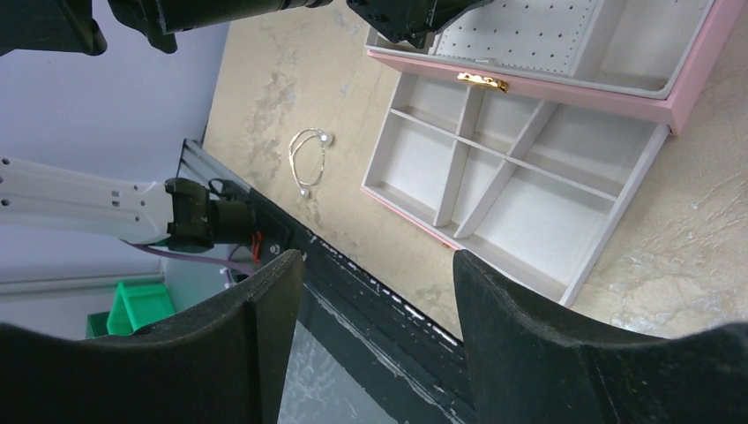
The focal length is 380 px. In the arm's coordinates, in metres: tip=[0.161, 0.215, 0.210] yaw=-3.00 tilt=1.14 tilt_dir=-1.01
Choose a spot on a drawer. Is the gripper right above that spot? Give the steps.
Drawer: at (510, 171)
Where the gripper would land: (546, 254)
Error right in the image ≈ -0.023 m
Error up in the image ≈ 0.066 m
Image right, in the arm's axes = (cos(yaw), sin(yaw)) = (cos(-3.00), sin(-3.00)) = (-0.990, -0.141)
Image up, in the arm's axes = (-sin(yaw), cos(yaw)) = (0.141, -0.990)
Move = error right · image right + error up · image up = -0.023 · (-0.990, -0.141) + 0.066 · (0.141, -0.990) = (0.032, -0.062) m
Goal = tip + move = (0.161, 0.215) + (0.032, -0.062) = (0.193, 0.153) m
Length of the move = √(0.032² + (-0.062)²) = 0.070 m
Lined up (within 0.02 m)? 0.070 ≥ 0.02, so no
